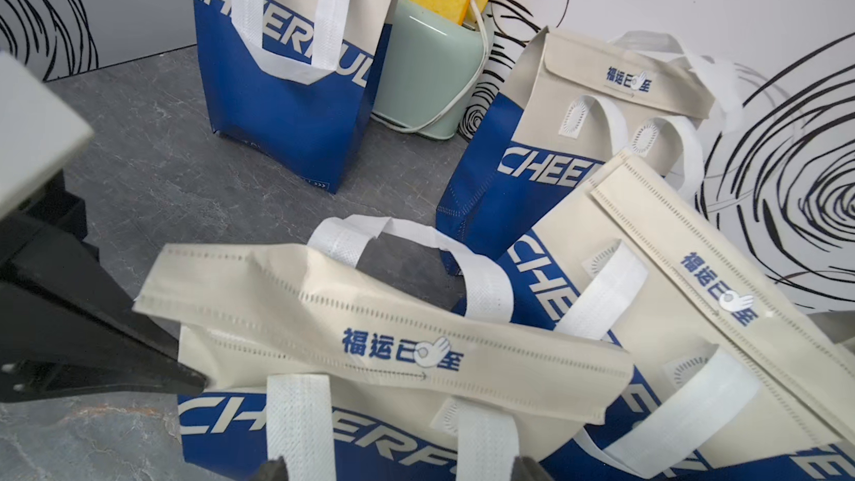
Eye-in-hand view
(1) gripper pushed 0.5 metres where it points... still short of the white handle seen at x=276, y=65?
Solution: nope
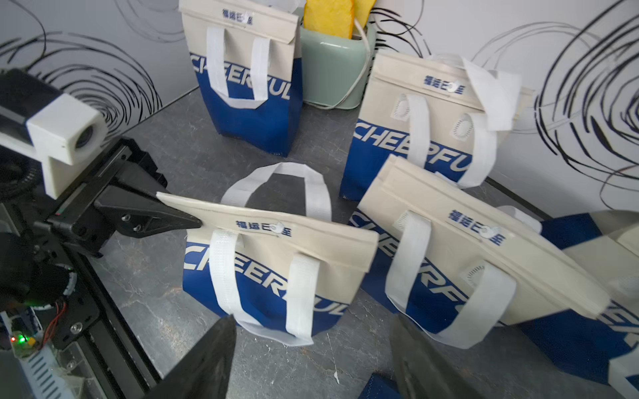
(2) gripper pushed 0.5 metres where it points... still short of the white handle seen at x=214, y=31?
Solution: nope
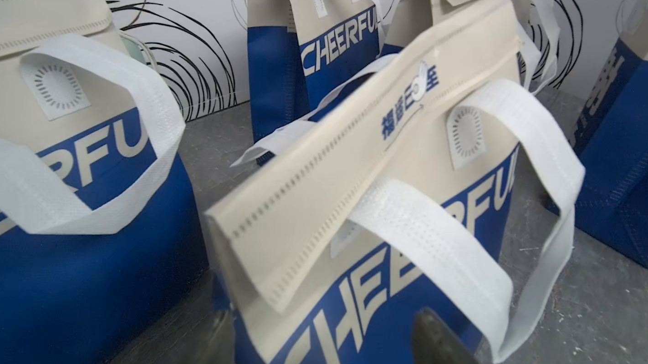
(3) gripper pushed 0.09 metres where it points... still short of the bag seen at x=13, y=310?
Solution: nope
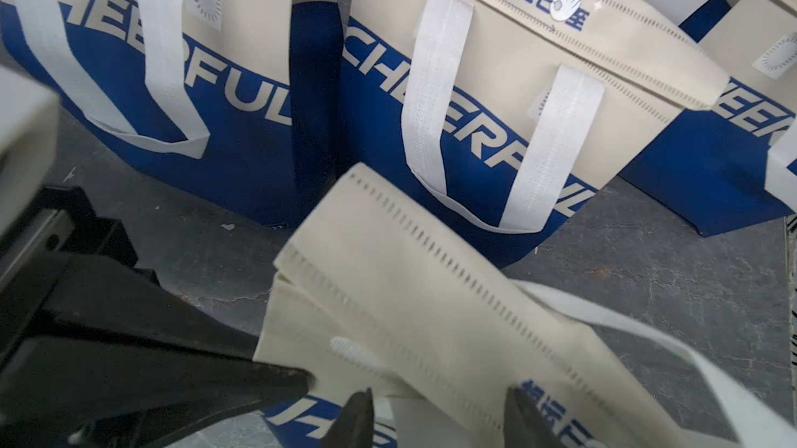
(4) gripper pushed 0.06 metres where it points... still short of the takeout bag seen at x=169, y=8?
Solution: yep
